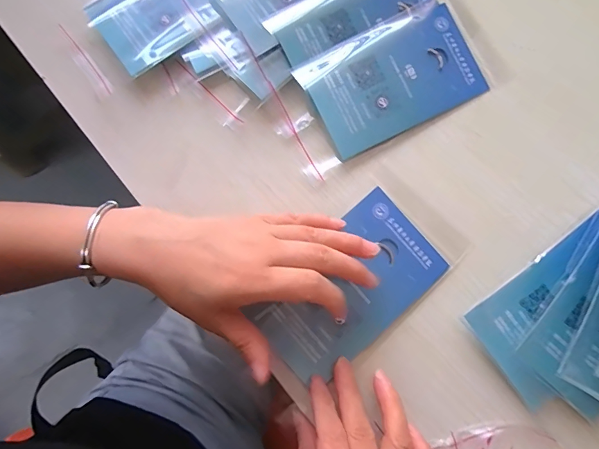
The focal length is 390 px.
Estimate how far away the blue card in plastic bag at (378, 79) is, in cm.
31.0
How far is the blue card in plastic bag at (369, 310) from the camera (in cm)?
28.7
